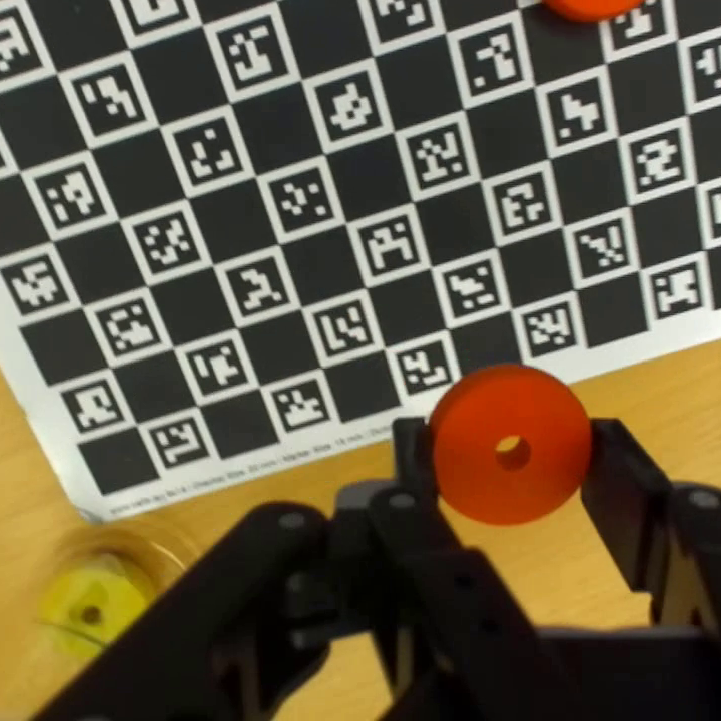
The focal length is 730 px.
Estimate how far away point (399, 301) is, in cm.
22.0
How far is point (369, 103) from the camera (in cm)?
19.9
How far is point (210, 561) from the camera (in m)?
0.11
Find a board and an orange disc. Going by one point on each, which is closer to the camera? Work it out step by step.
Board: at (290, 206), depth ≈ 20.8 cm
Orange disc: at (509, 424), depth ≈ 16.0 cm
Compare the depths: 16.0 < 20.8
Closer: orange disc
